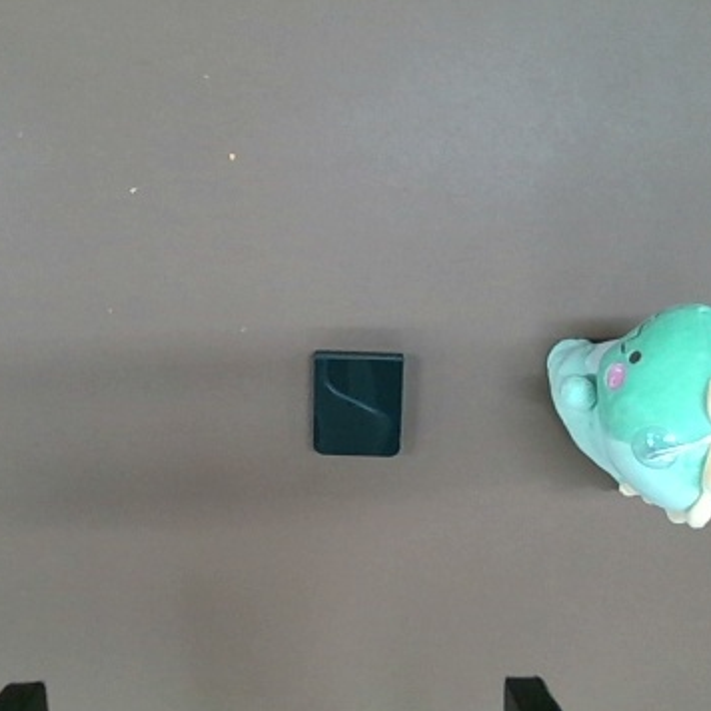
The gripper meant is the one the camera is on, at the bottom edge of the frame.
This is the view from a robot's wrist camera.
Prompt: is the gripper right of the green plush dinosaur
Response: no

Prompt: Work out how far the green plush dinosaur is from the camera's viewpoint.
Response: 440 millimeters

